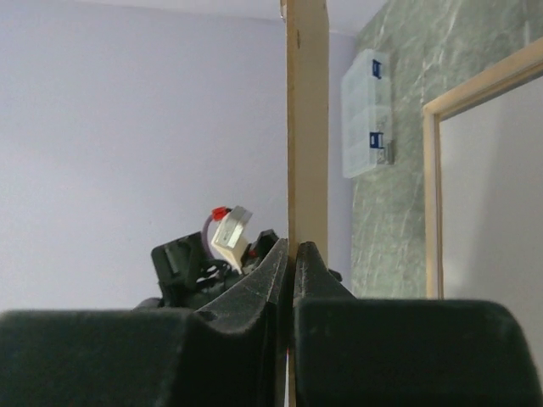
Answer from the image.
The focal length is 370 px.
farther one between point (x=351, y=152) and point (x=301, y=224) - point (x=351, y=152)
depth separation point (x=375, y=147) to point (x=194, y=226) - 19.2 cm
camera-to-point (x=5, y=264) distance - 72.8 cm
